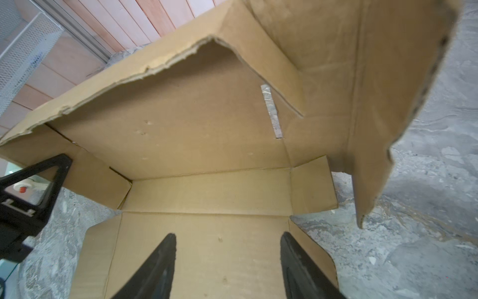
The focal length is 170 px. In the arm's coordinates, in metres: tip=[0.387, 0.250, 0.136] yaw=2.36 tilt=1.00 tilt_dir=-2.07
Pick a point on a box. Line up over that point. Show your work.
Box: at (173, 140)
Spot straight below the gripper: (266, 240)
Gap right in the picture ≈ -0.080 m
Gap up in the picture ≈ 0.096 m
Picture right, in the arm's axes = (cos(yaw), sin(yaw)) = (cos(2.36), sin(2.36)) = (-0.710, 0.704)
Picture up, in the arm's axes = (-sin(yaw), cos(yaw)) = (-0.704, -0.710)
Move = gap right × picture right + gap up × picture up = -0.080 × (-0.710, 0.704) + 0.096 × (-0.704, -0.710) = (-0.011, -0.124) m
New position = tip + move = (0.387, 0.250) + (-0.011, -0.124) = (0.376, 0.126) m
Distance to move = √((-0.011)² + (-0.124)²) = 0.124 m
Lined up before moving (within 0.02 m)? 0.124 ≥ 0.02, so no
